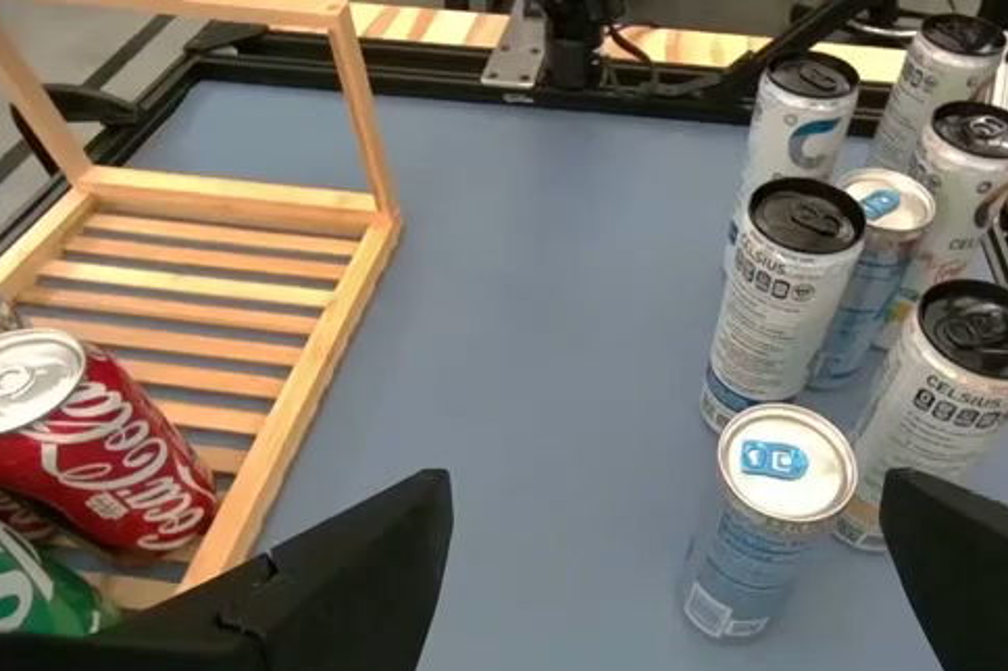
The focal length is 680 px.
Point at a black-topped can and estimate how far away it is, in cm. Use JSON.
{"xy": [967, 363], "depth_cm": 26.2}
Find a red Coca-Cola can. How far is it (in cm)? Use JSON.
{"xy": [51, 426], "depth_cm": 25.9}
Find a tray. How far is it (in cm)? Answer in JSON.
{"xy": [205, 271], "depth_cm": 48.1}
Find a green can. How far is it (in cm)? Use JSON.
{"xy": [5, 590], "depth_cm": 24.3}
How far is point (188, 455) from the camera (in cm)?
33.4
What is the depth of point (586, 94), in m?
0.629
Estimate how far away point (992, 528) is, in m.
0.081
